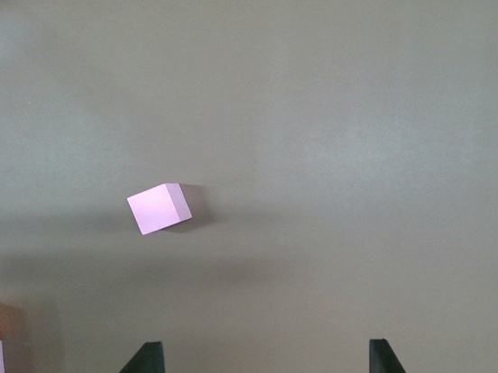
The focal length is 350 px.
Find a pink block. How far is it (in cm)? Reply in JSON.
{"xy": [159, 207], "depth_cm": 50.3}
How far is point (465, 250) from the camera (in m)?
0.554
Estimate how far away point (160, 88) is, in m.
0.545
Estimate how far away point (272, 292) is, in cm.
57.3
